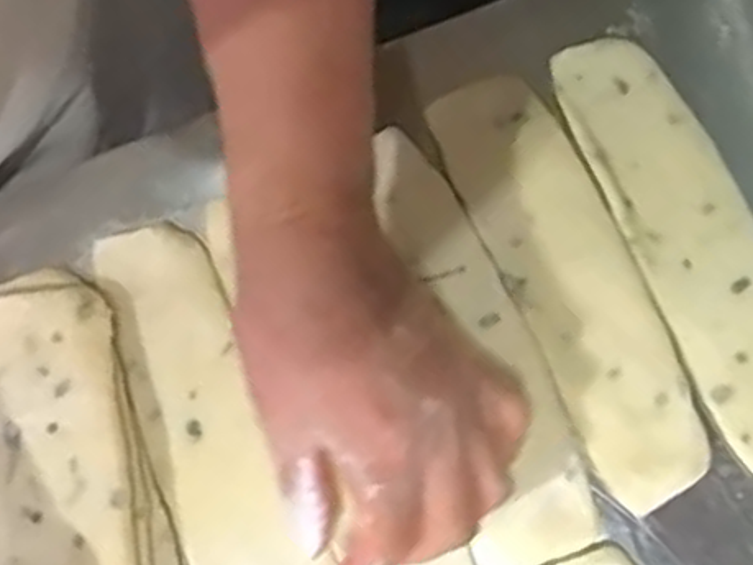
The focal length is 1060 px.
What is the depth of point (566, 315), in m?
0.463
